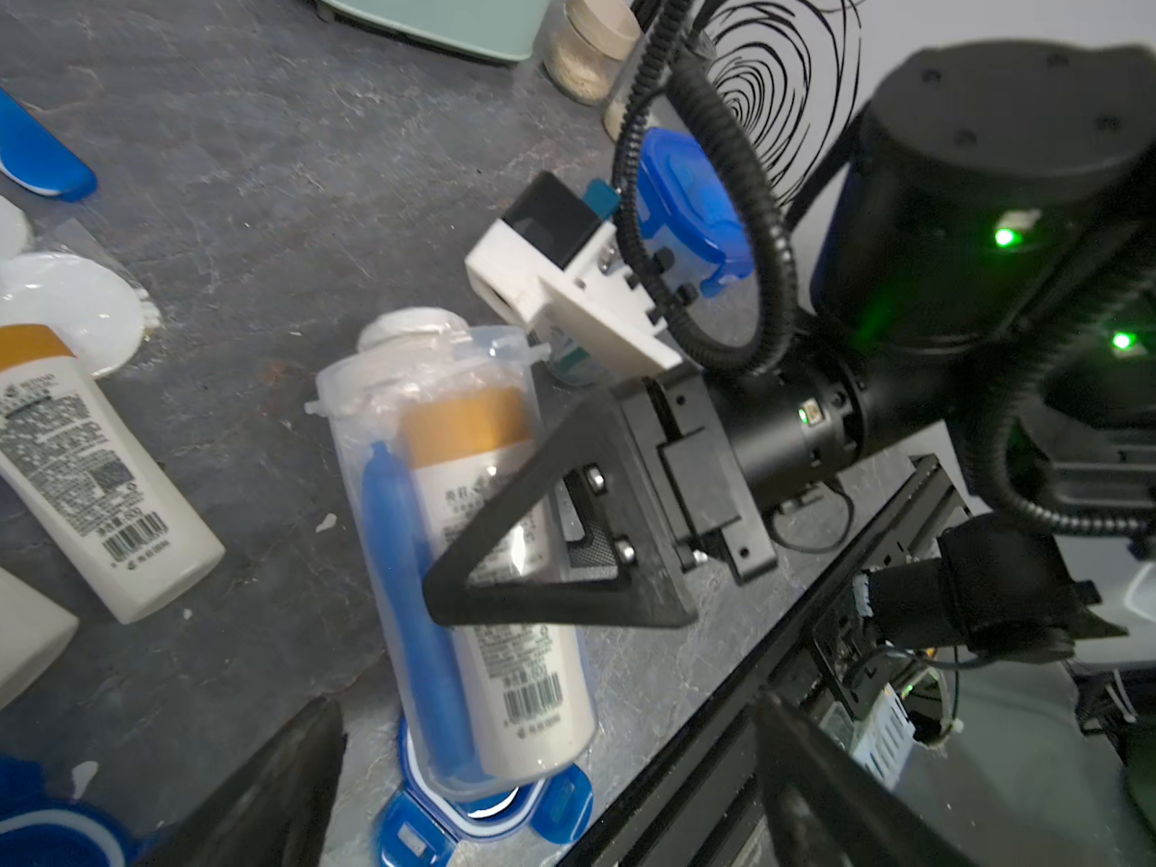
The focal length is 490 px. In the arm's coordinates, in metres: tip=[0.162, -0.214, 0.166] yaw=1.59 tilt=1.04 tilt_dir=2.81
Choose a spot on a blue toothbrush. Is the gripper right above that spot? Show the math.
Blue toothbrush: pixel (411, 571)
Where the gripper would land: (419, 709)
Offset right in the picture ≈ -0.011 m
Offset up in the picture ≈ 0.037 m
Picture right, in the arm's axes = (cos(yaw), sin(yaw)) = (cos(1.59), sin(1.59)) = (-0.019, 1.000)
Picture up, in the arm's axes = (-sin(yaw), cos(yaw)) = (-1.000, -0.019)
Move = offset right × picture right + offset up × picture up = -0.011 × (-0.019, 1.000) + 0.037 × (-1.000, -0.019) = (-0.037, -0.012) m
New position = tip + move = (0.162, -0.214) + (-0.037, -0.012) = (0.125, -0.226) m
Distance to move = √((-0.037)² + (-0.012)²) = 0.039 m
Lined up (within 0.02 m)? 0.039 ≥ 0.02, so no
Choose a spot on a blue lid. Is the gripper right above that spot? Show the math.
Blue lid: pixel (425, 825)
Where the gripper would land: (419, 709)
Offset right in the picture ≈ 0.032 m
Offset up in the picture ≈ -0.043 m
Picture right, in the arm's axes = (cos(yaw), sin(yaw)) = (cos(1.59), sin(1.59)) = (-0.019, 1.000)
Picture up, in the arm's axes = (-sin(yaw), cos(yaw)) = (-1.000, -0.019)
Move = offset right × picture right + offset up × picture up = 0.032 × (-0.019, 1.000) + (-0.043) × (-1.000, -0.019) = (0.042, 0.033) m
New position = tip + move = (0.162, -0.214) + (0.042, 0.033) = (0.204, -0.181) m
Distance to move = √(0.042² + 0.033²) = 0.053 m
Lined up (within 0.02 m)? 0.053 ≥ 0.02, so no
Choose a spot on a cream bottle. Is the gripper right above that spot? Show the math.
Cream bottle: pixel (531, 691)
Where the gripper would land: (419, 709)
Offset right in the picture ≈ 0.029 m
Offset up in the picture ≈ 0.005 m
Picture right, in the arm's axes = (cos(yaw), sin(yaw)) = (cos(1.59), sin(1.59)) = (-0.019, 1.000)
Picture up, in the arm's axes = (-sin(yaw), cos(yaw)) = (-1.000, -0.019)
Move = offset right × picture right + offset up × picture up = 0.029 × (-0.019, 1.000) + 0.005 × (-1.000, -0.019) = (-0.006, 0.029) m
New position = tip + move = (0.162, -0.214) + (-0.006, 0.029) = (0.156, -0.185) m
Distance to move = √((-0.006)² + 0.029²) = 0.030 m
Lined up (within 0.02 m)? 0.030 ≥ 0.02, so no
